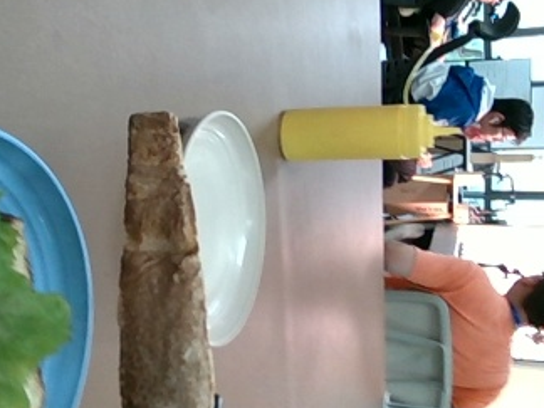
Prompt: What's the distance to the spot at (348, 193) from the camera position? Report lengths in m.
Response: 1.217 meters

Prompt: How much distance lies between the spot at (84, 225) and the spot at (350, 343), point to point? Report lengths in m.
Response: 0.909 meters

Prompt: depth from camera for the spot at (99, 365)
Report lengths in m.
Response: 0.428 meters

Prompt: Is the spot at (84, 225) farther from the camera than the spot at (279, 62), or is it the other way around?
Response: the spot at (279, 62)

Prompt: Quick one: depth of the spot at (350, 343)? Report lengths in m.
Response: 1.245 meters

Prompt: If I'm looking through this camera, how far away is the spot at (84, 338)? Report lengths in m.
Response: 0.363 meters

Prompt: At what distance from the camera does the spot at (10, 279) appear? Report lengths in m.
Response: 0.301 meters

